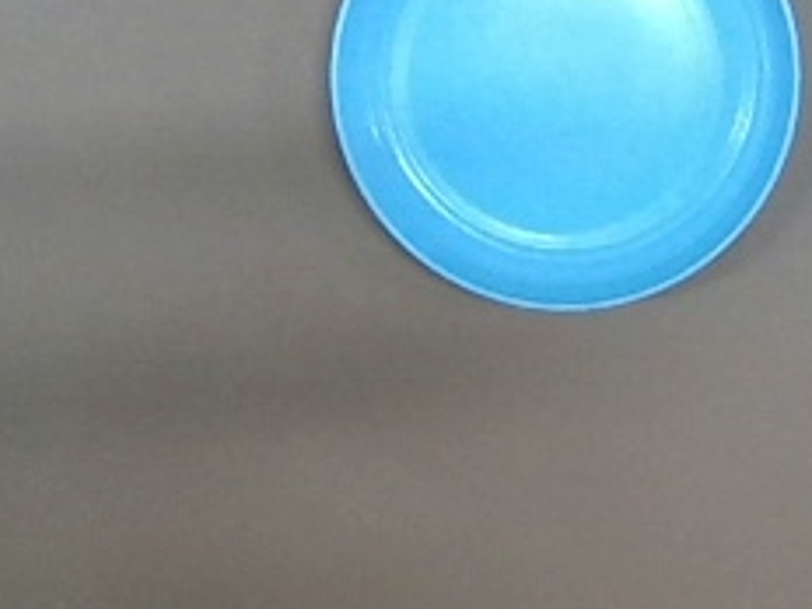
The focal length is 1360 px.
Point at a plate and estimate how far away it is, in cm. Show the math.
Location: (565, 78)
Edge pixels: (334, 77), (799, 77)
Size in the image = 799 - 334 = 465 px
Physical size ~ 19.6 cm
Depth = focal length * physical size / size in the image = 1360 * 19.6 / 465 = 57.3 cm
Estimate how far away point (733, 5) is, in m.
0.57
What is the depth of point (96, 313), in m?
0.63
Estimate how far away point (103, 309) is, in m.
0.63
